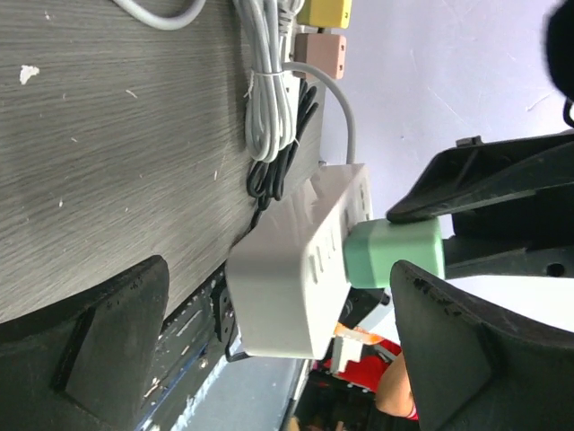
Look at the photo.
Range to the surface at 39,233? The surface at 39,233 sits about 18.7 cm away.
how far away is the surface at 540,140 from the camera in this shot It's 21.1 cm away.
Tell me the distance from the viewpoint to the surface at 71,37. The depth is 18.3 cm.
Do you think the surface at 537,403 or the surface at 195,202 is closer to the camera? The closer one is the surface at 537,403.
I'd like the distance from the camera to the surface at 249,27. 31.3 cm or so.
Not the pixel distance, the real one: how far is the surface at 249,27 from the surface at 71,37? Around 16.3 cm, point to point.
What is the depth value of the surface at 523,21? I'd say 53.4 cm.
